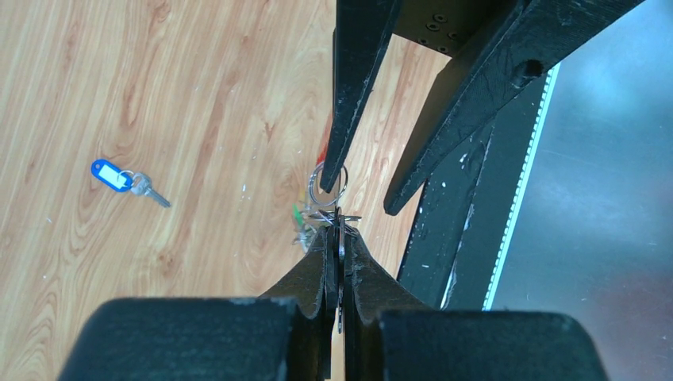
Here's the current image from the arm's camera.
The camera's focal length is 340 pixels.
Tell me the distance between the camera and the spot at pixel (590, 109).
It's about 46.1 cm away.

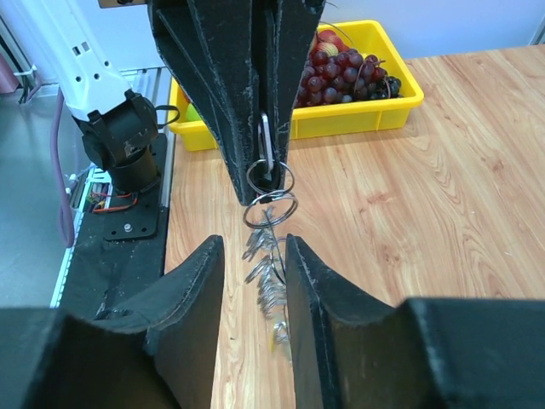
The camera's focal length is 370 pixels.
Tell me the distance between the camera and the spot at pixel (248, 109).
It's about 11.8 cm away.

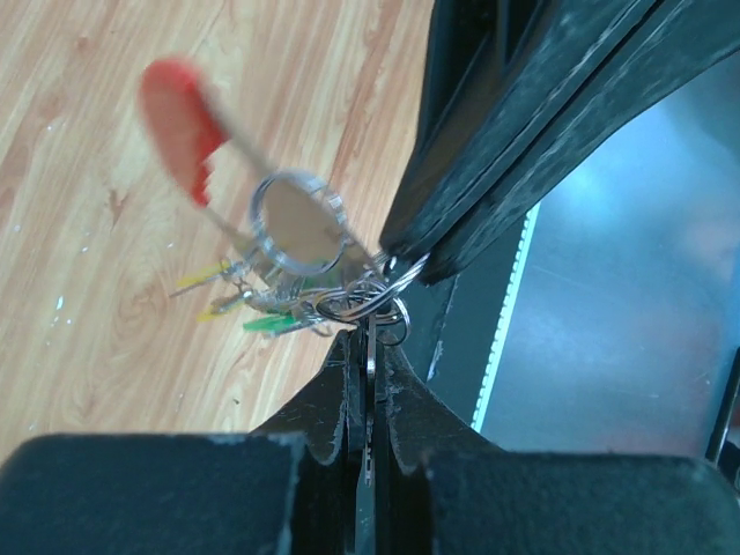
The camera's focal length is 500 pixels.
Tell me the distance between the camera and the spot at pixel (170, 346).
It's about 35.1 cm away.

